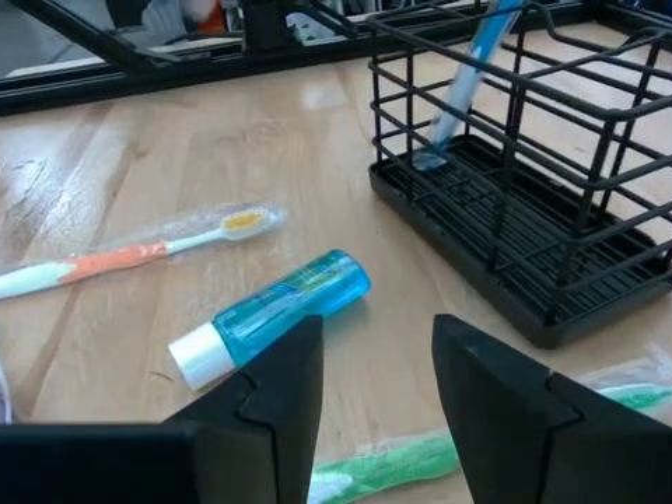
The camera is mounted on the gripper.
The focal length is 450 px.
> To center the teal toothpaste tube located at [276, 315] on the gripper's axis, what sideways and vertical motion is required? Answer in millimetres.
To center the teal toothpaste tube located at [276, 315] on the tool axis, the gripper moves 35 mm left and 36 mm down.
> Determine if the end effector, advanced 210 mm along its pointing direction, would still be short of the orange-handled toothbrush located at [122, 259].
no
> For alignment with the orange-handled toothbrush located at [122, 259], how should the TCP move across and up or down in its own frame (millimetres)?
Move the gripper 132 mm left and 38 mm down.
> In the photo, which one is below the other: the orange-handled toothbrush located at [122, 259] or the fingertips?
The fingertips appear below the orange-handled toothbrush located at [122, 259] in the photo.
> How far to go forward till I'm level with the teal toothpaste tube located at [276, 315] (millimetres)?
Roughly 74 mm.
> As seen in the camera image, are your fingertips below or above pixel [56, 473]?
The fingertips appear above pixel [56, 473] in the camera image.
